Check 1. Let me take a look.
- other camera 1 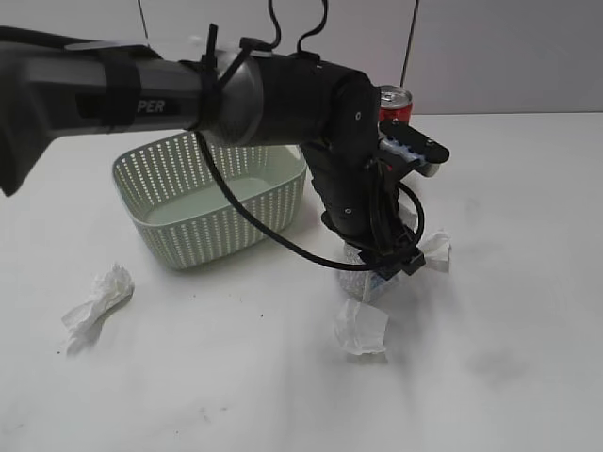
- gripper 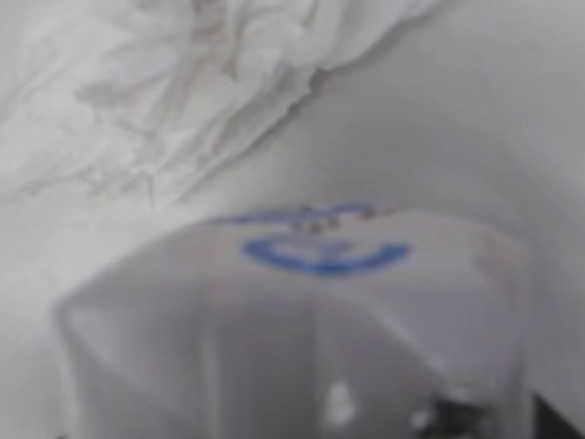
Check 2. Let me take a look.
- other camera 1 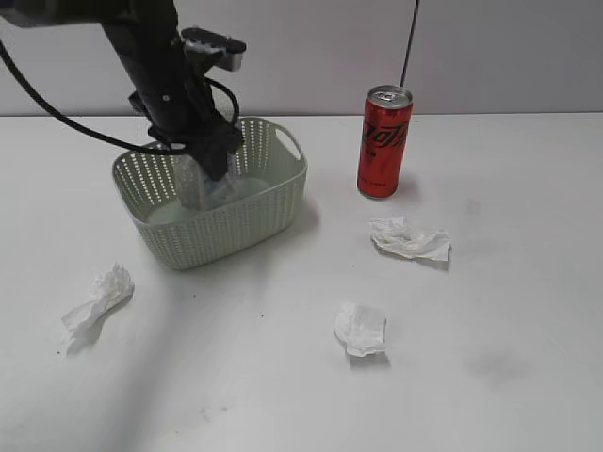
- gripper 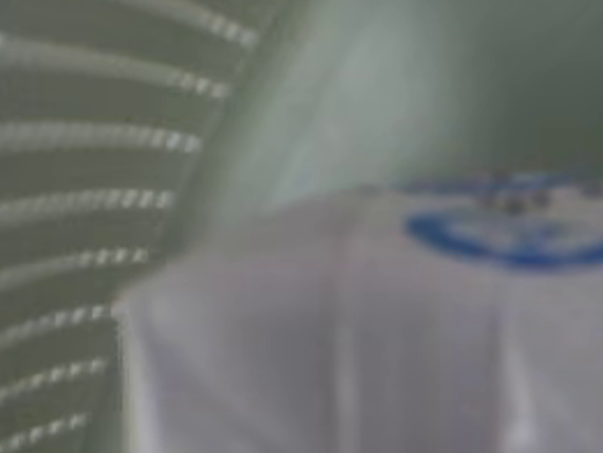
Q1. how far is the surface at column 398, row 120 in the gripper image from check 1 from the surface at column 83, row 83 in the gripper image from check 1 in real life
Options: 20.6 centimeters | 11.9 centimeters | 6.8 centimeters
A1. 6.8 centimeters

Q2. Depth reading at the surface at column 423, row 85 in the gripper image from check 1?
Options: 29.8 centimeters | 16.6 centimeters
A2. 16.6 centimeters

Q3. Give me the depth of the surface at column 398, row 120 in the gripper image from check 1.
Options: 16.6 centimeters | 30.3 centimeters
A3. 16.6 centimeters

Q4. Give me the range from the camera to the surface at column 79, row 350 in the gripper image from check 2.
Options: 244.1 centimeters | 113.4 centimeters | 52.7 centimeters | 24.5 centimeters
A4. 24.5 centimeters

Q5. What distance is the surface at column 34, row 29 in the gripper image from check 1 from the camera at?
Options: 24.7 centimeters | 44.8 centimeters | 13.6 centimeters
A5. 13.6 centimeters

